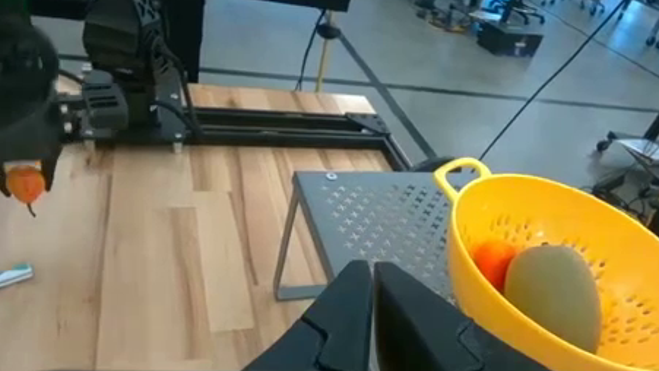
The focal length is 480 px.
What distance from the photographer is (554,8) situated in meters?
5.696

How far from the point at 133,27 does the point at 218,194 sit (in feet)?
0.708

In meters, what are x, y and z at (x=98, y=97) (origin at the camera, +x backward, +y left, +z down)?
(-0.427, 0.207, -0.079)

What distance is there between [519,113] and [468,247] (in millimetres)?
3152

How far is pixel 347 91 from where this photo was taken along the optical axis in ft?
9.757

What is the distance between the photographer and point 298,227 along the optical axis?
0.576 meters

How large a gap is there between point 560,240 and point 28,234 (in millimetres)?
488

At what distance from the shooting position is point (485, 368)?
0.195ft

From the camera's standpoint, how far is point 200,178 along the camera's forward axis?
607 mm

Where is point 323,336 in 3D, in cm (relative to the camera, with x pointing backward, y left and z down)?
(-6.8, 0.1, 2.2)

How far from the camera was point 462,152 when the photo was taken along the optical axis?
8.773 ft

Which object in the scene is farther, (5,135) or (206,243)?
(206,243)

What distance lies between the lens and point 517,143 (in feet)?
9.587

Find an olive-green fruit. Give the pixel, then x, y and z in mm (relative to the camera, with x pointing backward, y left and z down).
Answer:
(551, 295), at (-260, -124, 61)

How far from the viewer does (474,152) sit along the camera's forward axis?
2.705m

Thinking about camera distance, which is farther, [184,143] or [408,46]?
[408,46]

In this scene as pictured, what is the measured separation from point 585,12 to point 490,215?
21.851ft

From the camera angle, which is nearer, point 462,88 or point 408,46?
point 462,88
